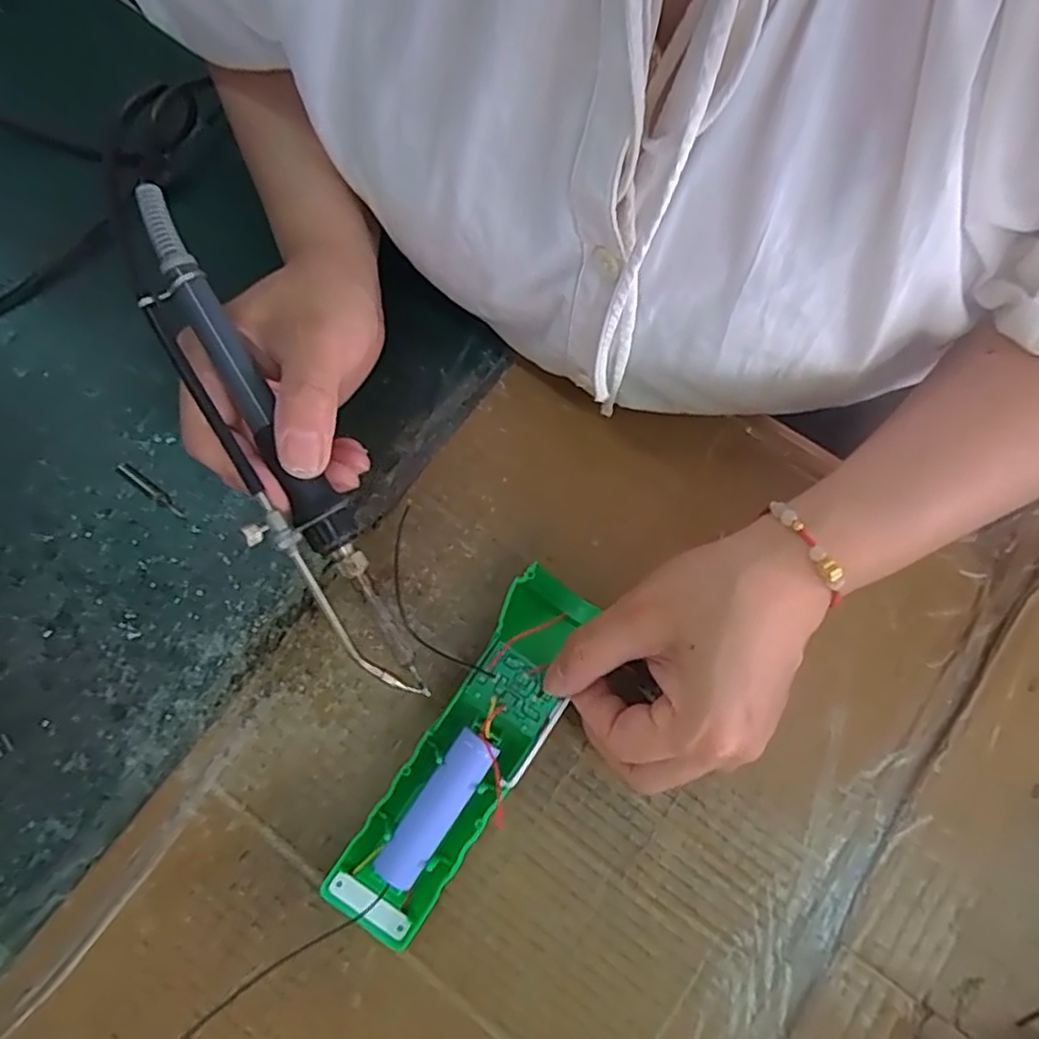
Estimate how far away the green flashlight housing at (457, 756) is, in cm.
28.6
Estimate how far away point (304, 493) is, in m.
0.242
